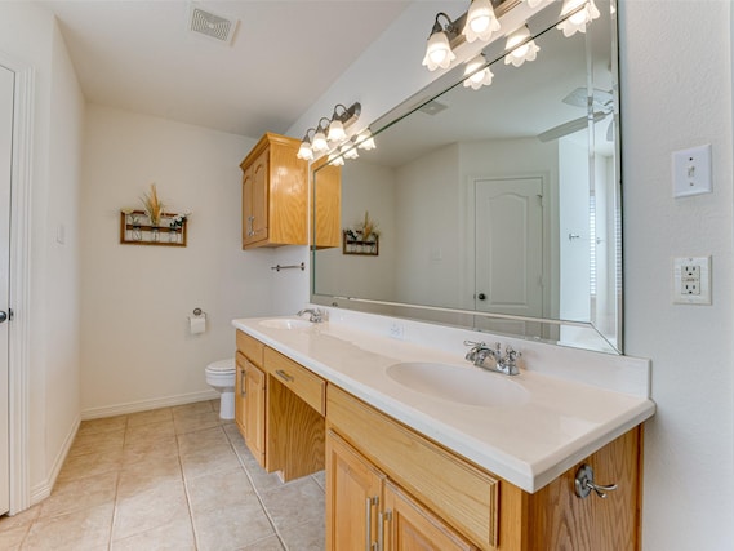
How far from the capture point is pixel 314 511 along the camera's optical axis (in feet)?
4.99

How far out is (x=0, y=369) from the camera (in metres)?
1.40

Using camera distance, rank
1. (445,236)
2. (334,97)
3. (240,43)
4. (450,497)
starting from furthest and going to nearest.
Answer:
(334,97), (240,43), (445,236), (450,497)

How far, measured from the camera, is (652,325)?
819 millimetres

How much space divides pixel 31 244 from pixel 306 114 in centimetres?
190

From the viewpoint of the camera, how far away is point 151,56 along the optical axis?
192 centimetres

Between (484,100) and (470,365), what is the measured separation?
3.21ft

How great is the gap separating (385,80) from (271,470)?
211 cm

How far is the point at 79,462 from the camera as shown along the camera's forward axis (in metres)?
1.87

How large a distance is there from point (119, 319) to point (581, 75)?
315 cm

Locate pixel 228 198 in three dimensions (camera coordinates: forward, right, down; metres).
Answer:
(2.96, -1.25, -0.70)

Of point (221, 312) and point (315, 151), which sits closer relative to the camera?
point (315, 151)

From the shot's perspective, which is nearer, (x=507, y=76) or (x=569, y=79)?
(x=569, y=79)

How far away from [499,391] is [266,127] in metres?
2.80

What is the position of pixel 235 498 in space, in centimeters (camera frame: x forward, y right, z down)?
(159, -64, 109)

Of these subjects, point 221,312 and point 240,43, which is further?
point 221,312

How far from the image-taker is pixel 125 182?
8.36 feet

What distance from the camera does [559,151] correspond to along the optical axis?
1.03 m

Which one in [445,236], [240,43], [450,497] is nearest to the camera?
[450,497]

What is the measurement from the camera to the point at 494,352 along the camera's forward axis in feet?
3.48

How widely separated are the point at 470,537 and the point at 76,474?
7.12 ft

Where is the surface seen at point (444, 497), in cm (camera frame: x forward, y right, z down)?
(67, 16, 45)

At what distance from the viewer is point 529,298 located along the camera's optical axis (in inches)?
43.2
